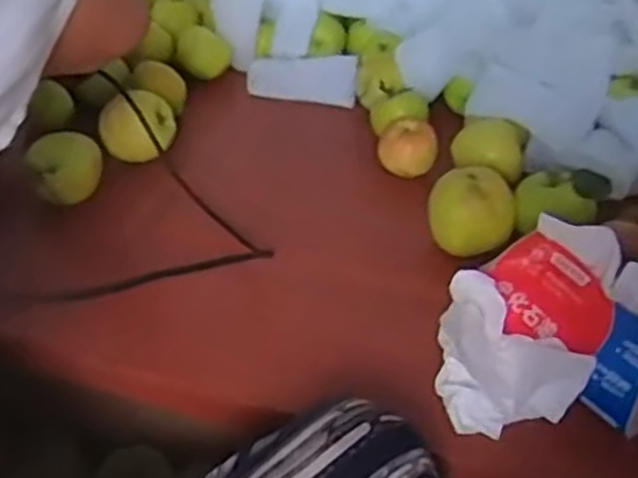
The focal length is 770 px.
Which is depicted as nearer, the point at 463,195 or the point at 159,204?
the point at 463,195

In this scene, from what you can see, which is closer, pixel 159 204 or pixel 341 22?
pixel 159 204

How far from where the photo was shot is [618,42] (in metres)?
0.733

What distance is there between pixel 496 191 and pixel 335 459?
272mm

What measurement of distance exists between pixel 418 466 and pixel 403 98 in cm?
39.2

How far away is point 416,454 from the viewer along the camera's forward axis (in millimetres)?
447

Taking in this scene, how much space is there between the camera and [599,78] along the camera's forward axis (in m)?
0.736

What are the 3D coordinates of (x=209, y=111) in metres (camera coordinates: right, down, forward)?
(-0.116, -0.136, 0.819)

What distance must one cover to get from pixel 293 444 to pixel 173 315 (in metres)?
0.175

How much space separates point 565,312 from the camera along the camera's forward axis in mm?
539

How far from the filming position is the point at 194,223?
2.171ft

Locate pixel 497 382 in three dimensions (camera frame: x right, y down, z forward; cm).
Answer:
(12.0, 9.6, 51.6)

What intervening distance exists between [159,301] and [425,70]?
15.36 inches

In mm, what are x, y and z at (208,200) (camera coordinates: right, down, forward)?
(-96, -33, 672)

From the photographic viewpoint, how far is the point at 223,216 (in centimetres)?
66.3

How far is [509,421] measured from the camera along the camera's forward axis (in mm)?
520

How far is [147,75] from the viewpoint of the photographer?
748mm

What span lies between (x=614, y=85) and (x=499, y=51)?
12.8 cm

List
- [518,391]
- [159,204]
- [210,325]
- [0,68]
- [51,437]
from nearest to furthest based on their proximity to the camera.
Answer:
[0,68], [518,391], [210,325], [159,204], [51,437]

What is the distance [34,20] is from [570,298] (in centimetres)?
39.4

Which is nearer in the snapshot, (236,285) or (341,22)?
(236,285)

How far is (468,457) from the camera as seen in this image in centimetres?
50.6

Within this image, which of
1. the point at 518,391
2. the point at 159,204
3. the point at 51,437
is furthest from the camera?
the point at 51,437
